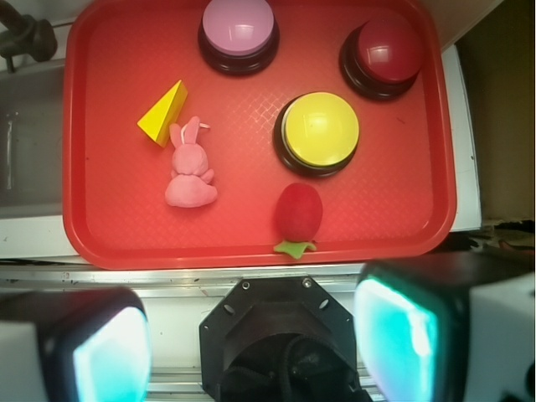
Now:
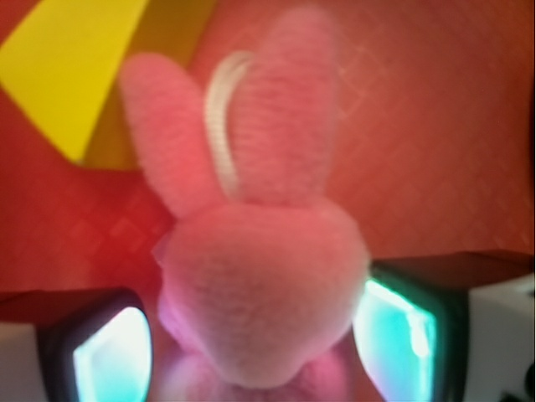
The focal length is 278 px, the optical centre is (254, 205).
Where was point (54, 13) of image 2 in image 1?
[150, 114]
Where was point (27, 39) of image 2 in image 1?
[145, 118]
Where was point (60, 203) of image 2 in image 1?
[142, 156]
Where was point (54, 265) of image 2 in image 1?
[138, 172]
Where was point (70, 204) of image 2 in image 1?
[145, 156]
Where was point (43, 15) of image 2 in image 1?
[148, 114]
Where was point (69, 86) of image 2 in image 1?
[153, 127]
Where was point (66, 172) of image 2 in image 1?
[144, 148]
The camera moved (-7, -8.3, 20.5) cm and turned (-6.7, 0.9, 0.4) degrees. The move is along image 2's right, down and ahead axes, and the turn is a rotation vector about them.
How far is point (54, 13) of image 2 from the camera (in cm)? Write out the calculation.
Same point in image 1: (150, 114)
Lens distortion: too large to triangulate
Depth ≈ 4.1 cm
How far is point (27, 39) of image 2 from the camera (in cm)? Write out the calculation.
Same point in image 1: (145, 118)
Lens distortion: too large to triangulate
Depth ≈ 4.1 cm
